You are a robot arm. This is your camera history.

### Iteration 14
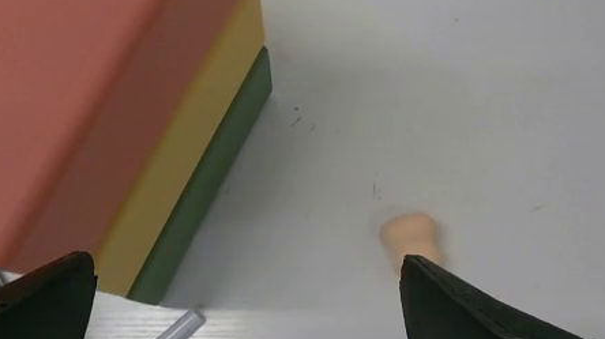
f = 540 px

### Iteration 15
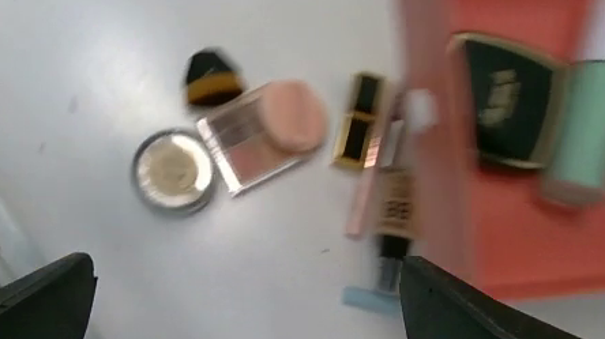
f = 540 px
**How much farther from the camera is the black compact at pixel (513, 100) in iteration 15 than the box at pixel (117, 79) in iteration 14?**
5.6 centimetres


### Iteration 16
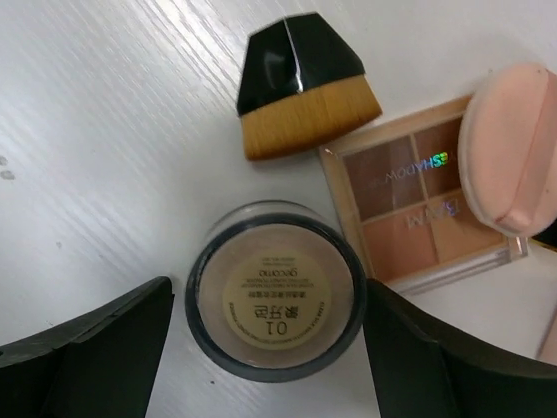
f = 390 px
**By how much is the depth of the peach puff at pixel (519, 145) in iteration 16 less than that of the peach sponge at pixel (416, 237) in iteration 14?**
24.6 centimetres


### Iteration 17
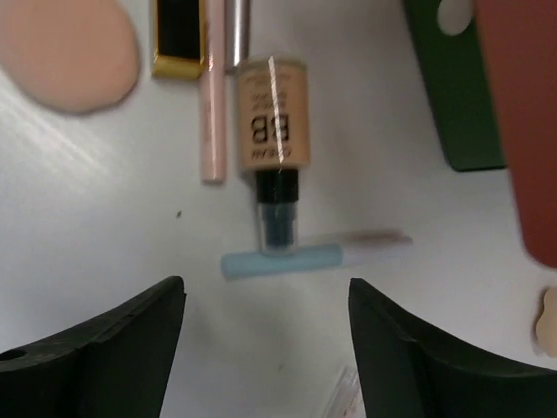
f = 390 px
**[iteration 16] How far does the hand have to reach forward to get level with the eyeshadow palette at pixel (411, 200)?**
about 2.4 centimetres

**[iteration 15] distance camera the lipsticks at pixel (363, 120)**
about 41.1 centimetres

